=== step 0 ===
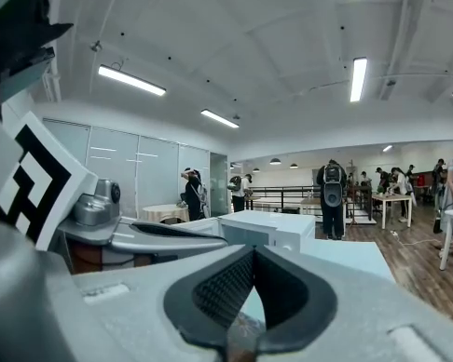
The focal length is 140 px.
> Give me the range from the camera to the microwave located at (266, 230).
Roughly 0.52 metres.
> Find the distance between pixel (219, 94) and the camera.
Roughly 3.50 metres.
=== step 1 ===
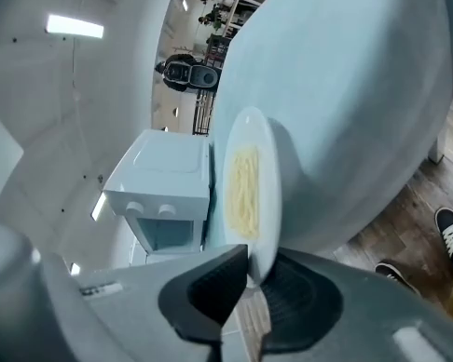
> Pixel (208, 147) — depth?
Roughly 0.47 metres.
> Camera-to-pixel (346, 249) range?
Roughly 0.61 metres.
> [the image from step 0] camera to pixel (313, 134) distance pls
Roughly 3.41 metres.
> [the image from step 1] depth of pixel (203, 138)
Roughly 0.51 metres.
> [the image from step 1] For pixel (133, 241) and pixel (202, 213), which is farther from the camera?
Pixel (133, 241).
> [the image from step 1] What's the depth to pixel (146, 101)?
Roughly 3.18 metres.
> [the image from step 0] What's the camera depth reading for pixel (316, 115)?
Roughly 3.31 metres.
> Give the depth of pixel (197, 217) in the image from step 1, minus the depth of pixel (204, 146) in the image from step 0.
-4.20 metres.
